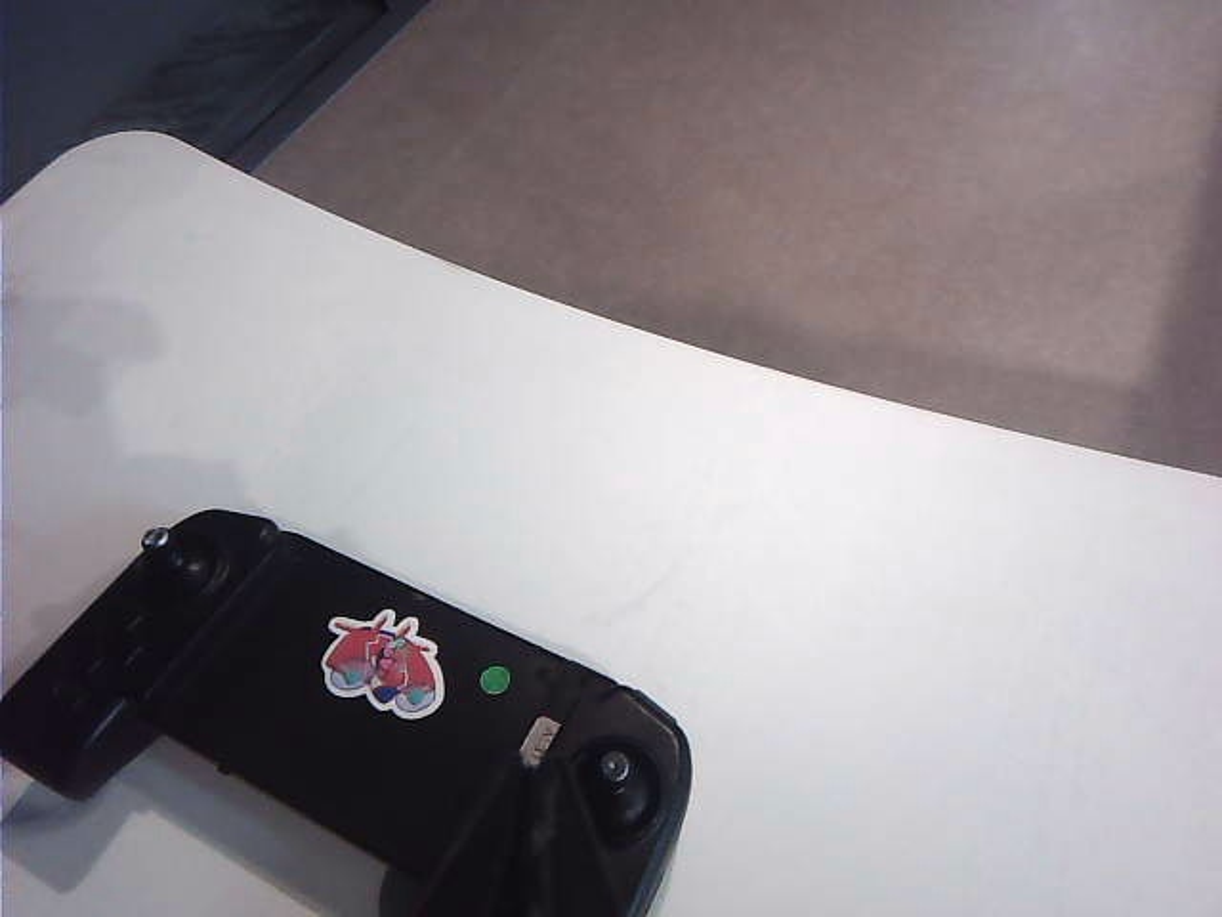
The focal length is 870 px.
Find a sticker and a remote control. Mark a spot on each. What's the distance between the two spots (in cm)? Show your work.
Sticker: pixel (375, 660), depth ≈ 29.2 cm
Remote control: pixel (249, 663), depth ≈ 29.2 cm
Offset across the image ≈ 4.2 cm
Depth offset = 29.2 − 29.2 = 0.0 cm
Straight-line distance = √(offset across the image² + depth offset²) = √(4.2² + 0.0²) = 4.2 cm
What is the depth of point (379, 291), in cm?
42.5
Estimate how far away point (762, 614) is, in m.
0.329
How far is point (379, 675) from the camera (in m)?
0.289
